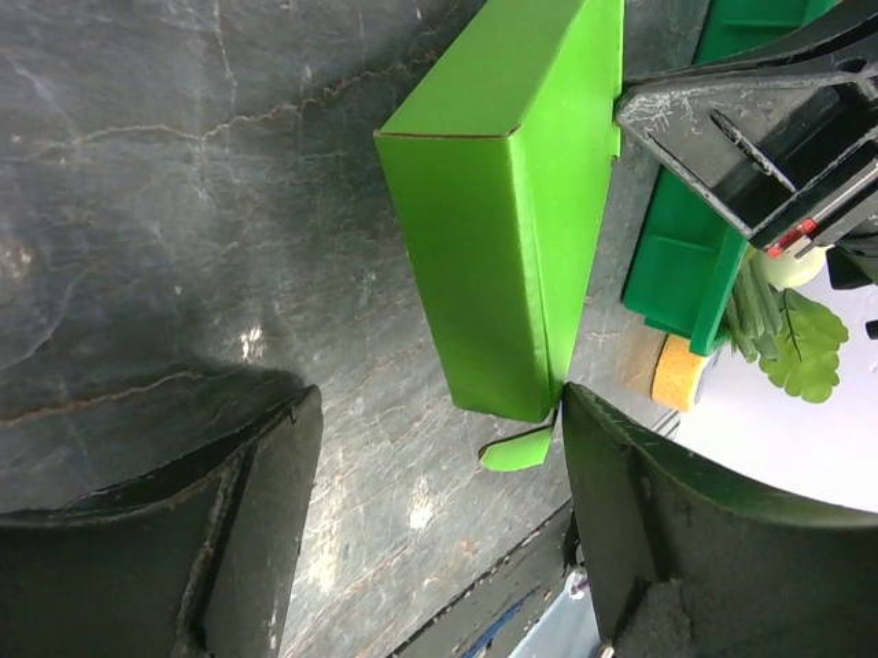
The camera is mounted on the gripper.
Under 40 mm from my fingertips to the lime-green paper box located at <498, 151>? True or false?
False
